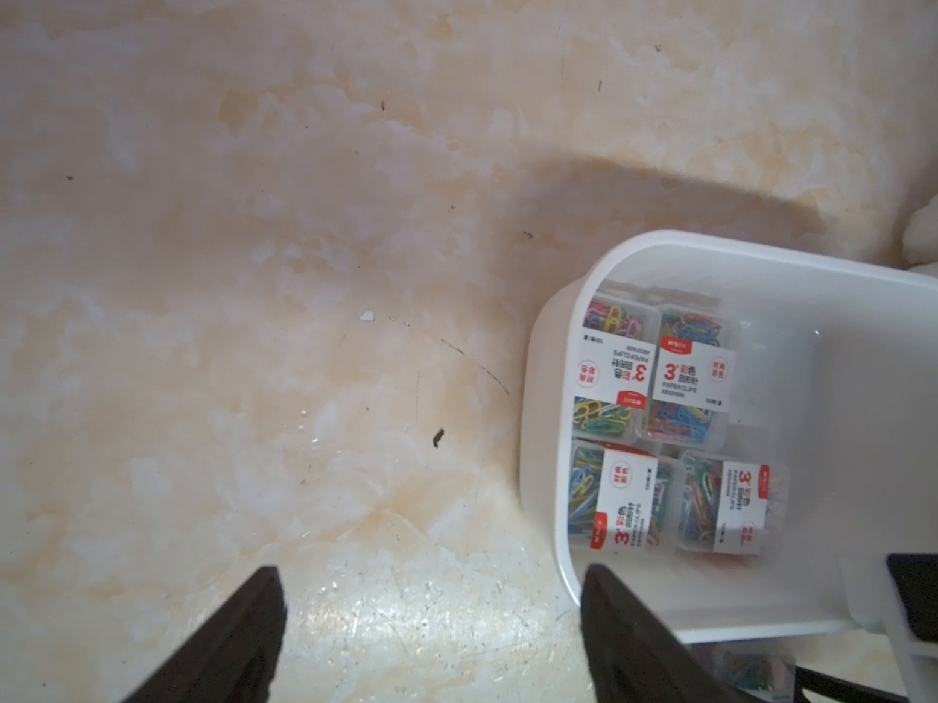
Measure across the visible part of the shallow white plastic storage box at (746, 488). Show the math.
Actual size ≈ 16.2 cm
Opposite edges: (734, 638), (768, 247)
Size in pixels = √((768 - 734)² + (638 - 247)²) = 392 px
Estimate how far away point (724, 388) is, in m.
0.221
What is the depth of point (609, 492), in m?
0.206
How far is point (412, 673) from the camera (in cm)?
21.5
